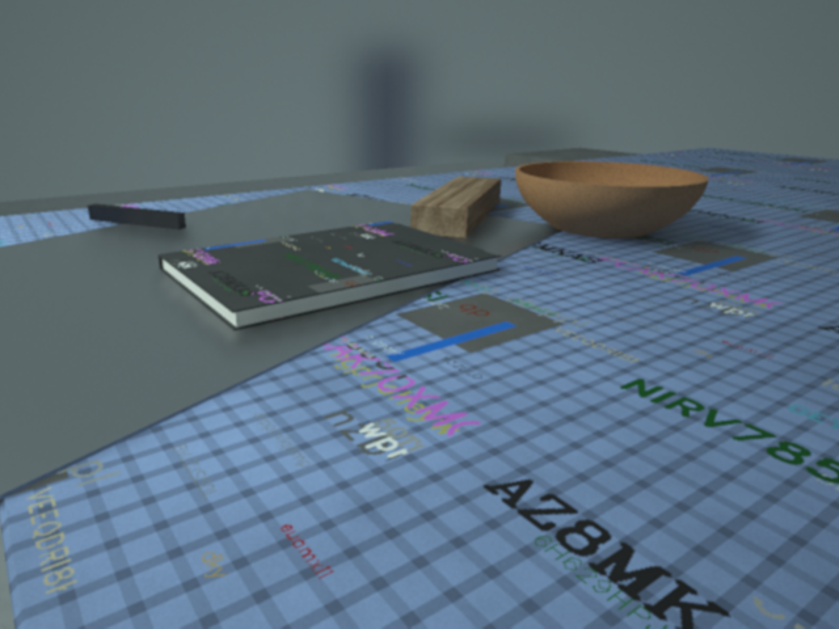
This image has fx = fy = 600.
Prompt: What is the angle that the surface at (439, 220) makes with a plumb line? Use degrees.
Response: 0

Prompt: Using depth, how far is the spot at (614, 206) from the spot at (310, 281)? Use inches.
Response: 9.2

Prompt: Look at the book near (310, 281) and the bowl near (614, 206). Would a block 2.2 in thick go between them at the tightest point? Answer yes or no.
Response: Yes.

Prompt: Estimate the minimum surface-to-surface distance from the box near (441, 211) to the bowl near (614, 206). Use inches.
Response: 1.1

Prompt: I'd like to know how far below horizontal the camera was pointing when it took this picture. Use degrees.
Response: 21

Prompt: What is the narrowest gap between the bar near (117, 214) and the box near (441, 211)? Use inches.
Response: 7.2

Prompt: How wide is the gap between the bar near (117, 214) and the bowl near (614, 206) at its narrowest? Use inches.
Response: 10.6

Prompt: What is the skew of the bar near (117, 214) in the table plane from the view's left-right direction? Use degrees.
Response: 18

